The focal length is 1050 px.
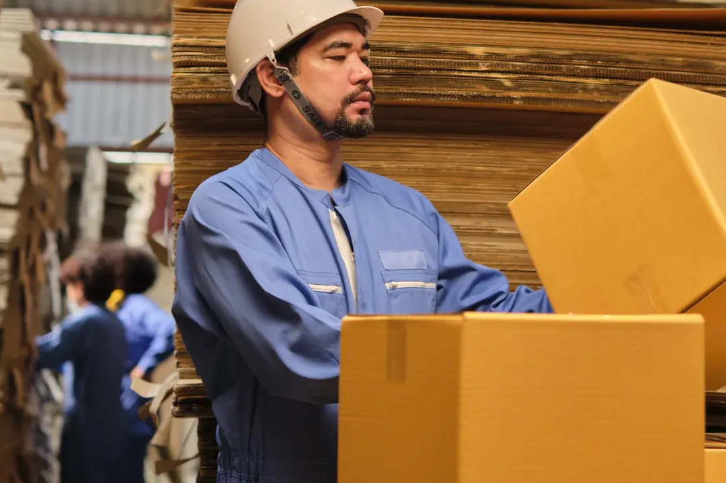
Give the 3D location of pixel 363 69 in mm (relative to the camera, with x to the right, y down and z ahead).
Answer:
(1, -451, 2745)

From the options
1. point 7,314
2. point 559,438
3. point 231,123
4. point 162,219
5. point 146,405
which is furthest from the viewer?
point 162,219

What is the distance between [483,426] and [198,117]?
1741 mm

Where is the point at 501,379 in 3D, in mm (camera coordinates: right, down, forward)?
(212, 211, 1603)

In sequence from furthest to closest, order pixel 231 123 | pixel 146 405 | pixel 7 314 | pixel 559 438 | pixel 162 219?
1. pixel 162 219
2. pixel 7 314
3. pixel 146 405
4. pixel 231 123
5. pixel 559 438

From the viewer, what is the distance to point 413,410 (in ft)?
5.57

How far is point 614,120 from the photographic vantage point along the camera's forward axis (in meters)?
2.09

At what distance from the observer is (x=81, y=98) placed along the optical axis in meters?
16.8

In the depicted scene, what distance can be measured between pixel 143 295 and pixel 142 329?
0.35 meters

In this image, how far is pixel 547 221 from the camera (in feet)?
7.46

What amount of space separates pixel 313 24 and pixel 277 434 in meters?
1.04

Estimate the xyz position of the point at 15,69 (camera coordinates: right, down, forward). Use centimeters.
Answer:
(-212, -106, 649)

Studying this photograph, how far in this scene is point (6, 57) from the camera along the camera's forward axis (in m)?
6.47

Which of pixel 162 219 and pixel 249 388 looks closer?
pixel 249 388

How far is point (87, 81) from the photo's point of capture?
16.9 metres

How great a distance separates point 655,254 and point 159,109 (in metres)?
15.6

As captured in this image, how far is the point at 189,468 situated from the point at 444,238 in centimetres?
897

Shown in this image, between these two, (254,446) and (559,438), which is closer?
(559,438)

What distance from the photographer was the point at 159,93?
1707cm

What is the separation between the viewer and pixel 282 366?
82.9 inches

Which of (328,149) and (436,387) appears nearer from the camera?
(436,387)

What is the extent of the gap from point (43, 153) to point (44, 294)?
80.5 inches

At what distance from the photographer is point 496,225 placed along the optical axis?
3.14 metres
